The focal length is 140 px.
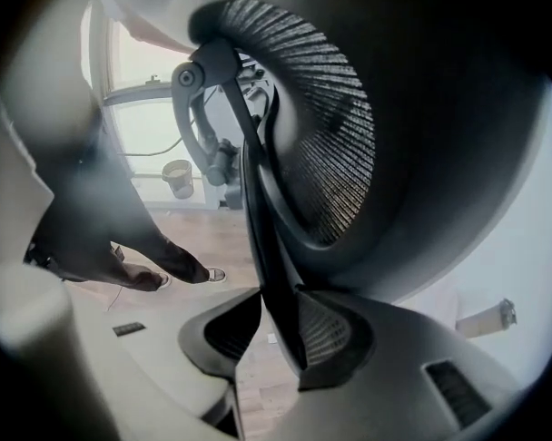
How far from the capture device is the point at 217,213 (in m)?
1.22

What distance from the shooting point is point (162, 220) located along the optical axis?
99.5cm

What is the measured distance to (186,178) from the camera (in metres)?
1.01

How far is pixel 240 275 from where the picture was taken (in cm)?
98.3

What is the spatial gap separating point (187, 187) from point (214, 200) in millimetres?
273

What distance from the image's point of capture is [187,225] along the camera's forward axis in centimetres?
105.4

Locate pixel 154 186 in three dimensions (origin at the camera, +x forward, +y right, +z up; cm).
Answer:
(103.8, -115.1, 32.1)

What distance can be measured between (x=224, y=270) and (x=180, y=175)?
2.748ft

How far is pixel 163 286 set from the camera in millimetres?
761

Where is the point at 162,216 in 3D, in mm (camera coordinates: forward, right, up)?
(1008, -1000, 35)

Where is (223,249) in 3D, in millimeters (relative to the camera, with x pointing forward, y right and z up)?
(1051, -419, -237)

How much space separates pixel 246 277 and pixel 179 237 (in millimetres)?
631

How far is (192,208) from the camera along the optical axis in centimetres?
116.1

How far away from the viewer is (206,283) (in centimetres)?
87.6

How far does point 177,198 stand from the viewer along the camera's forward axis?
1.08m

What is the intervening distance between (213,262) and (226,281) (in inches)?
6.87
